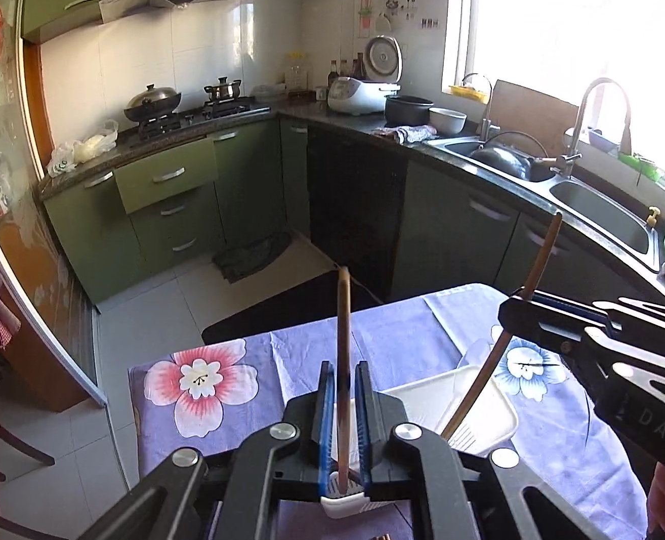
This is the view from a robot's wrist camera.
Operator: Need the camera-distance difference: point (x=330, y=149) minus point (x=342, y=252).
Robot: -0.27 m.
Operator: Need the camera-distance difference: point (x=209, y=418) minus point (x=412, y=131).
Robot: -0.65 m.
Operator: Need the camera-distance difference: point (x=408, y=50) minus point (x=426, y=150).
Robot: 0.42 m.
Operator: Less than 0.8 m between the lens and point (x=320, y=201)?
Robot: No.
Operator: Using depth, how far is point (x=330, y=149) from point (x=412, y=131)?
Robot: 0.39 m.
